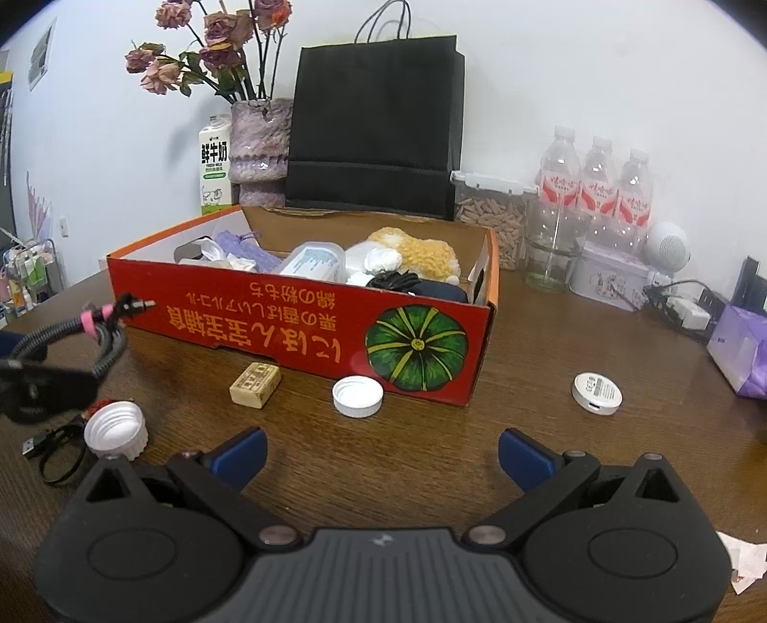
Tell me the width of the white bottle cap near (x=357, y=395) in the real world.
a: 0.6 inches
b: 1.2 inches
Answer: b
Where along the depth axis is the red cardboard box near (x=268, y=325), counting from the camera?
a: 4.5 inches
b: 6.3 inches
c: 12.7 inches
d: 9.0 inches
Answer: d
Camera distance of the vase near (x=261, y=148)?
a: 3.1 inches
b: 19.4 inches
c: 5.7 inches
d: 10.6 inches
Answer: b
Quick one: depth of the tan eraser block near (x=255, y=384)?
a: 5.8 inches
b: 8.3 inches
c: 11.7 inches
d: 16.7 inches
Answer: b
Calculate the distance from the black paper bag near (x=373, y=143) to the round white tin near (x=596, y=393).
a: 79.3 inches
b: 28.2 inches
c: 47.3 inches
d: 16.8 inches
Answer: d
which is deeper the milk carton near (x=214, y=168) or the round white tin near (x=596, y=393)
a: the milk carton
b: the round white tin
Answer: a
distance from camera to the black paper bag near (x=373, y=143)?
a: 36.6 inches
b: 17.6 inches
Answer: b
